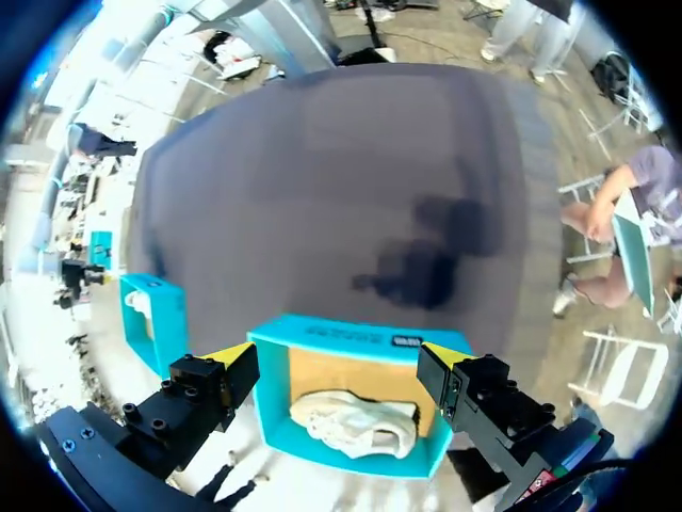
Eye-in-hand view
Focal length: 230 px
dist point (463, 154) to the beige sneaker at (352, 421) (cm) ... 57.6
the beige sneaker at (352, 421) z distance from camera (cm) ... 35.8
camera-to-point (285, 112) distance (cm) ... 48.8
distance camera to point (433, 249) (cm) ... 39.8
camera depth of point (436, 79) (cm) ... 37.3
Distance (point (285, 112), point (436, 79)) (cm) ... 39.6
point (241, 139) or point (488, 203) farther away ... point (241, 139)
